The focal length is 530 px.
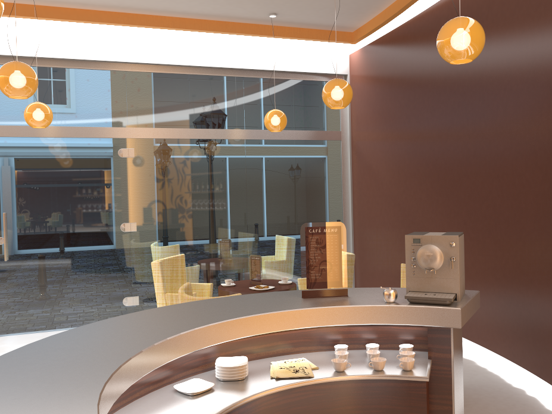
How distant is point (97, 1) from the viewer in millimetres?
6170

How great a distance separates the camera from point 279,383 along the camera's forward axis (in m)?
2.38

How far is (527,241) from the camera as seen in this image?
452 cm

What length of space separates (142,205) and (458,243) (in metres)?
5.26

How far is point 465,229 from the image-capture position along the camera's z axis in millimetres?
5536

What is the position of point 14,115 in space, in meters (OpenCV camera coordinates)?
(-3.29, -1.15, 6.64)

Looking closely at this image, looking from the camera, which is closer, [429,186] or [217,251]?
[429,186]

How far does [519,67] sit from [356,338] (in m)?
3.05

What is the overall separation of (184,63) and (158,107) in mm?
702

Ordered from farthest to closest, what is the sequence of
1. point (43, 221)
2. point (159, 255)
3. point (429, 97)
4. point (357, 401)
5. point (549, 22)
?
1. point (159, 255)
2. point (43, 221)
3. point (429, 97)
4. point (549, 22)
5. point (357, 401)

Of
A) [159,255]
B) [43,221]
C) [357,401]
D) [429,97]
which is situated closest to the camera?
[357,401]

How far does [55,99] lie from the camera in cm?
679

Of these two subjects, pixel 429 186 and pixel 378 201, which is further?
pixel 378 201

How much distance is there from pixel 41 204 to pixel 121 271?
52.5 inches

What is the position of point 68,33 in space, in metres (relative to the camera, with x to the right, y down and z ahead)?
(-2.66, -2.22, 6.76)

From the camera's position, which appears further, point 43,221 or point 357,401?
point 43,221

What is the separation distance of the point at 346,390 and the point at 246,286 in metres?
3.44

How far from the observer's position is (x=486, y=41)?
5.07 meters

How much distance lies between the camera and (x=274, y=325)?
8.47 ft

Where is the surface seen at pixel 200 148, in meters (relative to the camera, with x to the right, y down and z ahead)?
(-1.06, -0.82, 7.43)

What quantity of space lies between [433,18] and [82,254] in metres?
5.22

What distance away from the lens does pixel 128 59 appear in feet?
23.0

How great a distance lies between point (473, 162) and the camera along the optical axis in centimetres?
537
